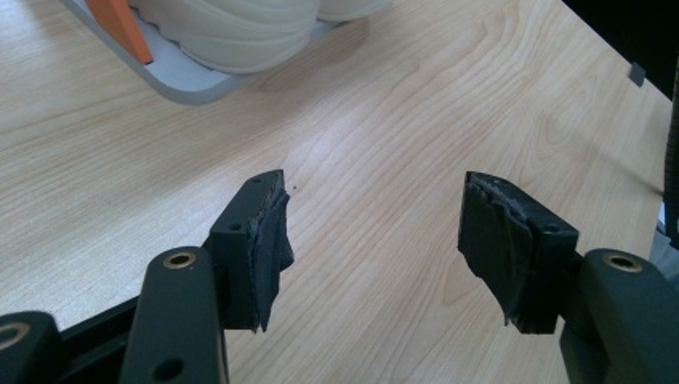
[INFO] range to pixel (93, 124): 17.9cm
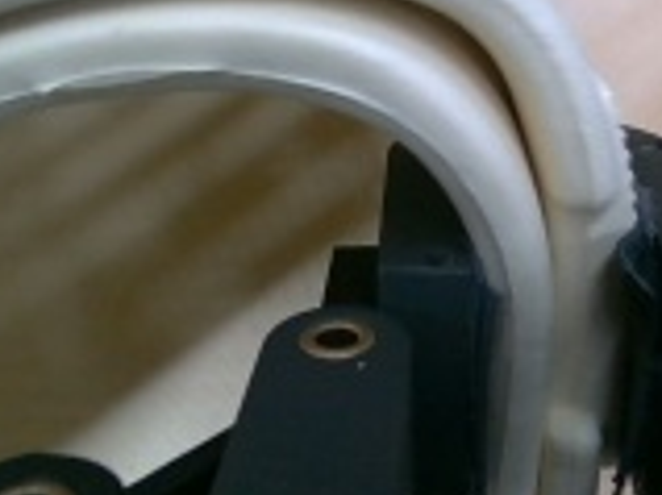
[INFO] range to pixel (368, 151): 16.2cm
